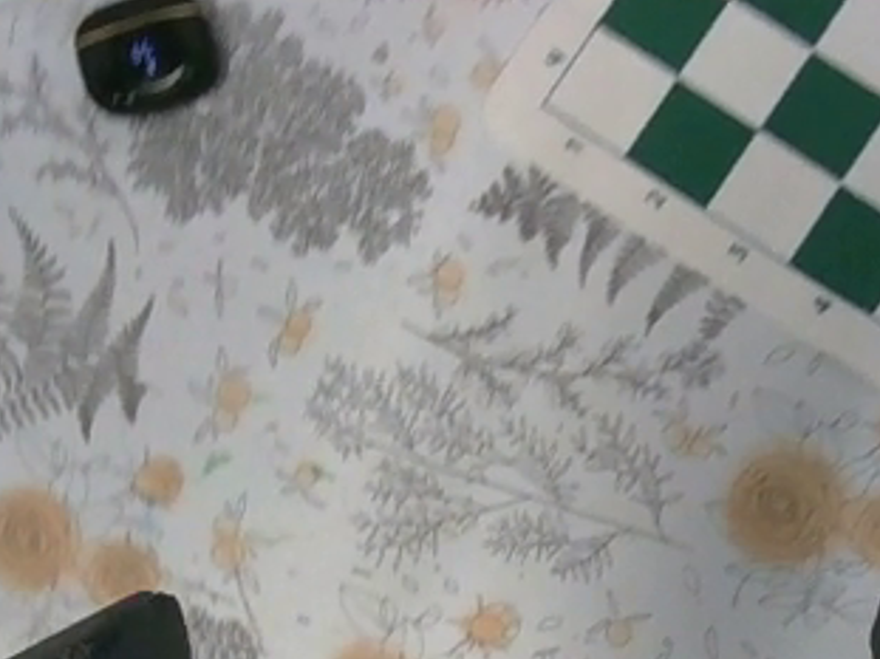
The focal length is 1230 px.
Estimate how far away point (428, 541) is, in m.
0.465
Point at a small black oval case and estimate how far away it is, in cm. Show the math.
Position in the image: (145, 43)
Edge pixels: (82, 75), (214, 31)
Apparent size = √((214 − 82)² + (75 − 31)²) = 139 px
True size ≈ 5.3 cm
Depth = focal length × true size ÷ apparent size = 1230 × 5.3 ÷ 139 = 46.9 cm
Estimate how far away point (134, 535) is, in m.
0.471
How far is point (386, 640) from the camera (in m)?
0.464
